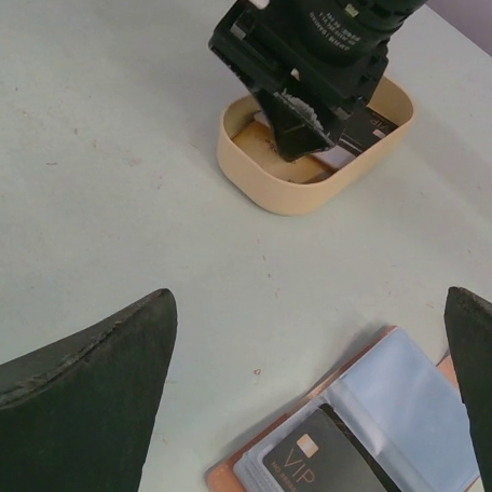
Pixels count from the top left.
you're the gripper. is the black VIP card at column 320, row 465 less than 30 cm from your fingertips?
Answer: Yes.
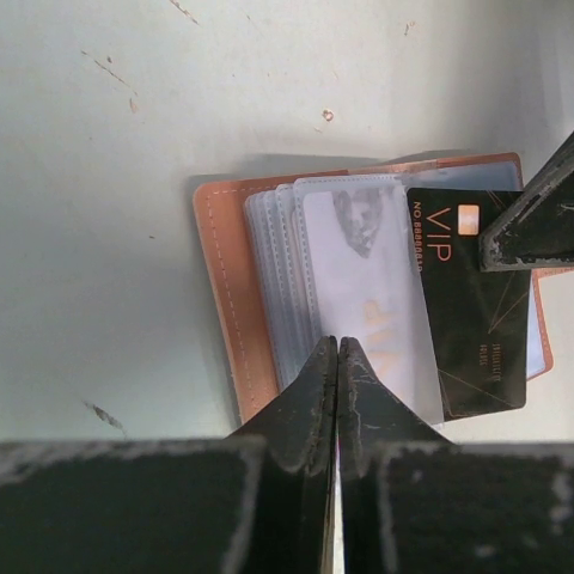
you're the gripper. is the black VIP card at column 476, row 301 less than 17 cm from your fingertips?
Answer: Yes.
